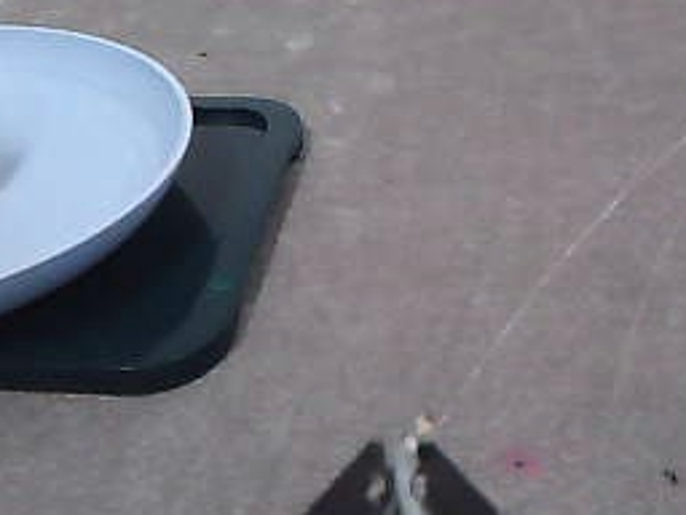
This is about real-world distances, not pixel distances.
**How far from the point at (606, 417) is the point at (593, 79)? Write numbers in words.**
eight inches

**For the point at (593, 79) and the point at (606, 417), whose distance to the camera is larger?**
the point at (593, 79)

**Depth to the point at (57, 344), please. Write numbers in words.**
fourteen inches

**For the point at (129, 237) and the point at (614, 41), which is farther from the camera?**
the point at (614, 41)

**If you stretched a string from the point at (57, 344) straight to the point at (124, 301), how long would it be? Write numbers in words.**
one inch

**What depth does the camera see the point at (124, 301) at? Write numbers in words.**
fourteen inches

